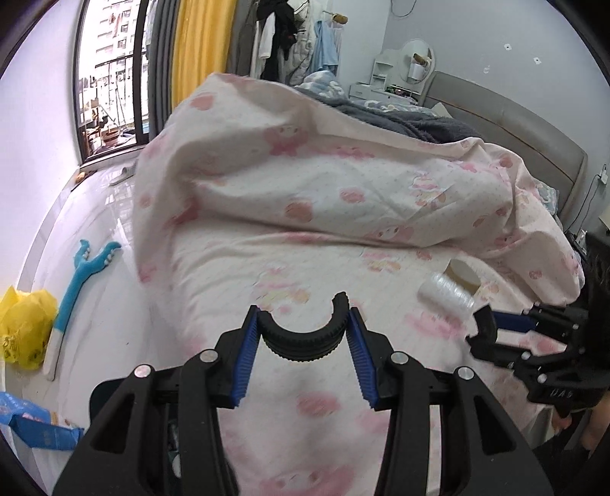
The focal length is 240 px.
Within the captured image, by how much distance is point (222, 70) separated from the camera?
1289 mm

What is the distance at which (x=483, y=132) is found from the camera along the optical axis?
3.945 ft

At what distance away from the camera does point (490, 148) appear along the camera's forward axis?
12.48 inches

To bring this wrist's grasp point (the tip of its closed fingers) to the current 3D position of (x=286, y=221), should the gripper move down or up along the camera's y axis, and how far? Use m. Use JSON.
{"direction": "up", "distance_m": 0.071}

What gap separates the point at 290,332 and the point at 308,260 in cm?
14.6

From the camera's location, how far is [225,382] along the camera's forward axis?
6.8 centimetres

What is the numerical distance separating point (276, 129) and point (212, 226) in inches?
5.64

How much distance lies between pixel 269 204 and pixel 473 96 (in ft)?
6.851

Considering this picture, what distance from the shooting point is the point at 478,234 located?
309 millimetres

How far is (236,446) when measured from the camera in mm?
131

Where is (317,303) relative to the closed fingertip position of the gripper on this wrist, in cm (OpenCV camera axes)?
(1.3, 0.9, 7.2)

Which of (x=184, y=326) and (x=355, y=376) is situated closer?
(x=355, y=376)

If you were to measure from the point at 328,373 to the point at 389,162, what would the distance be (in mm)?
260

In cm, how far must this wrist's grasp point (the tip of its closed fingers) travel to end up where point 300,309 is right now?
6.7

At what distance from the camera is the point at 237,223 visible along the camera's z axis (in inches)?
11.14

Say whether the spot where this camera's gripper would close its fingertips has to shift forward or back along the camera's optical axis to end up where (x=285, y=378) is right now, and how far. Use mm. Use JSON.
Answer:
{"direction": "forward", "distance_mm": 22}

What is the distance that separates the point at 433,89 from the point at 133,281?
2438 millimetres

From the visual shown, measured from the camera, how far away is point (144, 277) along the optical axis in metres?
0.292

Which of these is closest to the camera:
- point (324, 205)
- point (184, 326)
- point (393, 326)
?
point (393, 326)

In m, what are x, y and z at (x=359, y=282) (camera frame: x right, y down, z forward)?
(0.057, 0.030, 0.234)

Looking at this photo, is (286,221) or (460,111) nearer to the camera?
(286,221)

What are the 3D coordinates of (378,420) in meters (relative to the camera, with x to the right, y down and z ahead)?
(0.052, 0.117, 0.128)

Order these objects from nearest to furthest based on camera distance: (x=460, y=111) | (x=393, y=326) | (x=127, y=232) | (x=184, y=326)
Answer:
1. (x=393, y=326)
2. (x=184, y=326)
3. (x=127, y=232)
4. (x=460, y=111)

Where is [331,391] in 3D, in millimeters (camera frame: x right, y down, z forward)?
(20, 97, 144)

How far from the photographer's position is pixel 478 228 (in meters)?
0.299
